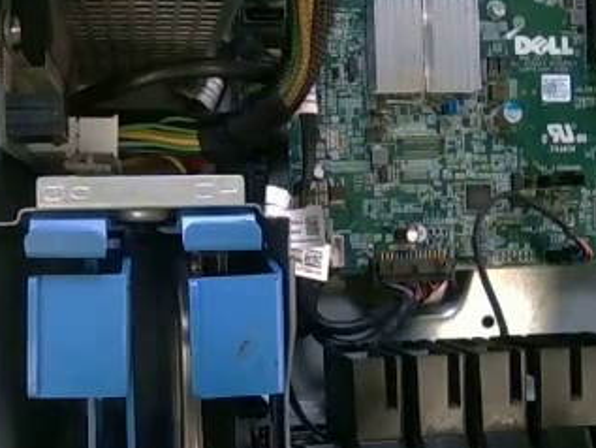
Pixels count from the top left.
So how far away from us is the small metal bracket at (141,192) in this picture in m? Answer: In this image, the depth of the small metal bracket at (141,192) is roughly 0.153 m.
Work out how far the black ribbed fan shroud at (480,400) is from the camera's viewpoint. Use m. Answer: From where the picture was taken, the black ribbed fan shroud at (480,400) is about 0.236 m away.
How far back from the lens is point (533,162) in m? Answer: The distance between the lens and point (533,162) is 0.319 m.
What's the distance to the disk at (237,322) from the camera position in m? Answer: Along the camera's viewing axis, the disk at (237,322) is 0.158 m out.
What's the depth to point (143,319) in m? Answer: Relative to the camera, point (143,319) sits at a depth of 0.180 m.
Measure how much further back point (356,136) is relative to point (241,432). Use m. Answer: The camera's distance to point (356,136) is greater than its distance to point (241,432) by 0.140 m.
